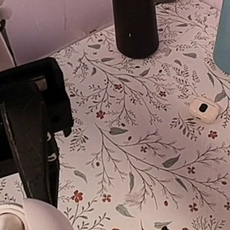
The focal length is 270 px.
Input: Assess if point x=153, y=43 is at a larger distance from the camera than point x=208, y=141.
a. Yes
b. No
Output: a.
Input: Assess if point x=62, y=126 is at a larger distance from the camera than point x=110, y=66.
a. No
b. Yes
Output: a.
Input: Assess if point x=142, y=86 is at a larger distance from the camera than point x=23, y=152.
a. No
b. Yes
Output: b.
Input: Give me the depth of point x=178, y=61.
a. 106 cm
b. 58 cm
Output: b.
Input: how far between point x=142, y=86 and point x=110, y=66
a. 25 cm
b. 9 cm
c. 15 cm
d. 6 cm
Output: b.
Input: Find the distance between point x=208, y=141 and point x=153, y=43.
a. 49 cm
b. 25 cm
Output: b.
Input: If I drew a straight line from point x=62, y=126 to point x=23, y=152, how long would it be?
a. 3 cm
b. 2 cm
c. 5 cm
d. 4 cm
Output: c.
